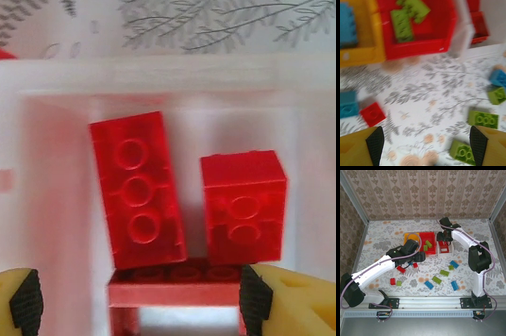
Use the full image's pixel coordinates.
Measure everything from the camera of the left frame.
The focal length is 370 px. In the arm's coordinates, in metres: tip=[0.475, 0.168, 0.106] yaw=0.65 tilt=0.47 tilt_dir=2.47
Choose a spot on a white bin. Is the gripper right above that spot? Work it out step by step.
White bin: pixel (11, 200)
Where the gripper would land: (157, 230)
Gap right in the picture ≈ -0.039 m
Gap up in the picture ≈ 0.020 m
Picture right, in the arm's axes = (cos(yaw), sin(yaw)) = (cos(0.65), sin(0.65)) = (0.796, 0.605)
Picture up, in the arm's axes = (-sin(yaw), cos(yaw)) = (-0.605, 0.796)
Move = gap right × picture right + gap up × picture up = -0.039 × (0.796, 0.605) + 0.020 × (-0.605, 0.796) = (-0.043, -0.008) m
New position = tip + move = (0.475, 0.168) + (-0.043, -0.008) = (0.432, 0.160) m
Distance to move = √((-0.043)² + (-0.008)²) = 0.044 m
Lined up (within 0.02 m)? 0.044 ≥ 0.02, so no
